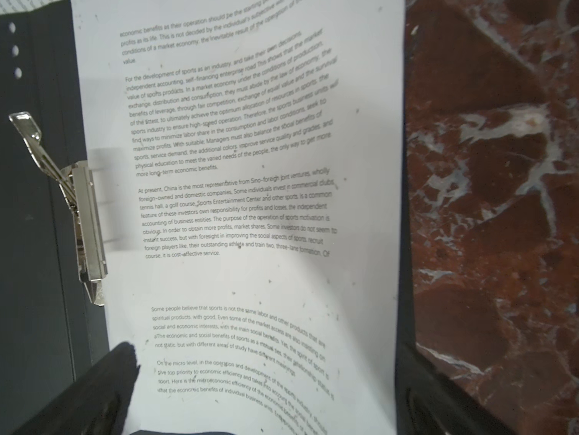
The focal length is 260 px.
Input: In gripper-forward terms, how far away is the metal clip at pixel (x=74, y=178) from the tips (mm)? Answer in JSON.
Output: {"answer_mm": 94}
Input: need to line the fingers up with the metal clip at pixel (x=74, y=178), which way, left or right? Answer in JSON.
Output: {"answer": "left"}
